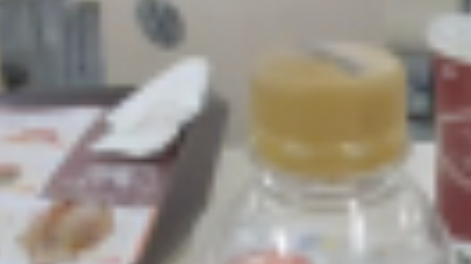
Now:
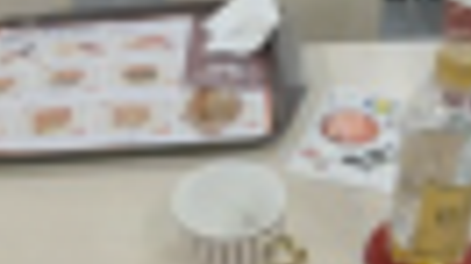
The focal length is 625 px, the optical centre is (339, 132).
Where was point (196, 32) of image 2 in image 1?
[96, 125]
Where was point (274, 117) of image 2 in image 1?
[148, 251]
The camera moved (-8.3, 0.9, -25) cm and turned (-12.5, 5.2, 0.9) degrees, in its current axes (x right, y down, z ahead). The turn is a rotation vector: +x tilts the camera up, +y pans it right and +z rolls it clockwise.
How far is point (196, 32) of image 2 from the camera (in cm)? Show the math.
In image 1: (96, 125)
Lens distortion: too large to triangulate
Estimated depth ≈ 72.4 cm
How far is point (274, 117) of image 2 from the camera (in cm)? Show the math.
In image 1: (148, 251)
Lens distortion: too large to triangulate
Estimated depth ≈ 59.4 cm
